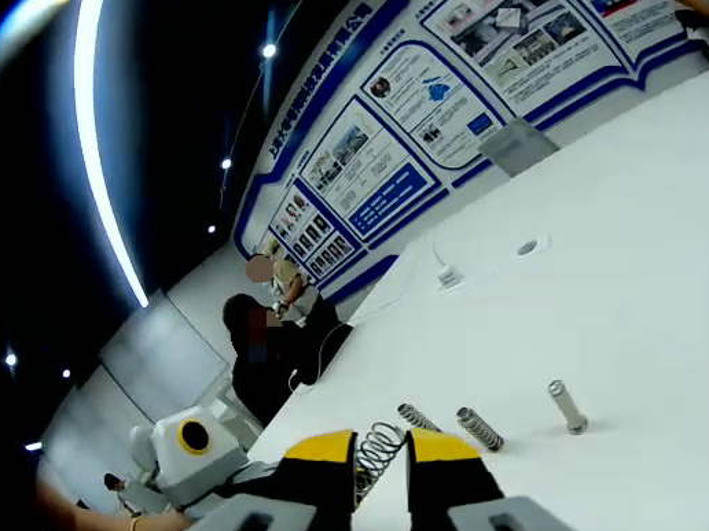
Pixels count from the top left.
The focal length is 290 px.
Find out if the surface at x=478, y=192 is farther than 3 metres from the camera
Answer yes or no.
no
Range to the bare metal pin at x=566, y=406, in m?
0.14 metres
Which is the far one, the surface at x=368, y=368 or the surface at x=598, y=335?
the surface at x=368, y=368
